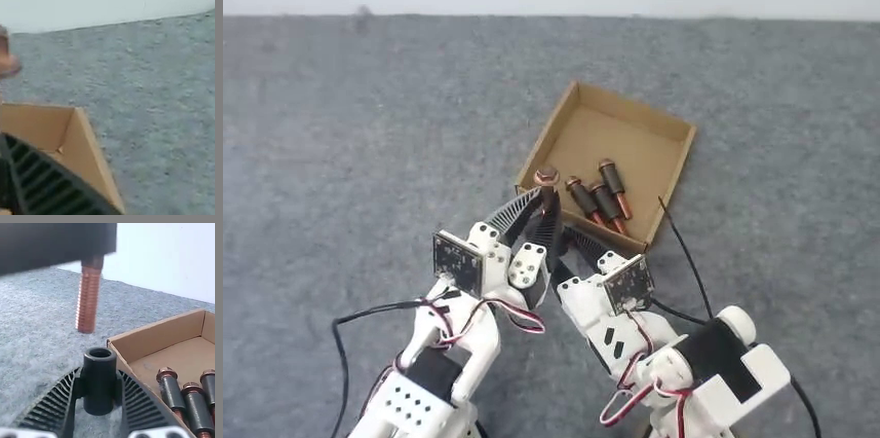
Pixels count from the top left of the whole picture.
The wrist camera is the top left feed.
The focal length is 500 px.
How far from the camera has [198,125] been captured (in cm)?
52.3

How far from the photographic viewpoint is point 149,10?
0.77m

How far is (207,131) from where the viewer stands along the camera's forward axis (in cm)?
51.7

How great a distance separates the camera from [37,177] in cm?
10.8

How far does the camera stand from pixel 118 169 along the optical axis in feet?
1.45

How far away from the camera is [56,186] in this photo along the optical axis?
105 mm

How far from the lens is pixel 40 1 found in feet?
2.11

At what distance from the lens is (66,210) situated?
97 mm
